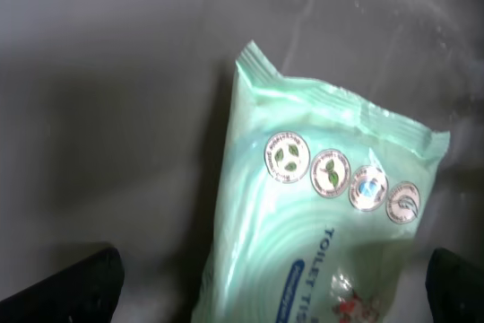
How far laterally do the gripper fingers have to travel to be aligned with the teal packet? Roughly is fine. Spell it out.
right by twenty millimetres
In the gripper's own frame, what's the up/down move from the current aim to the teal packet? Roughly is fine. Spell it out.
up by thirty-two millimetres
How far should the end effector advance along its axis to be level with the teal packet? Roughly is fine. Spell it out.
ten millimetres
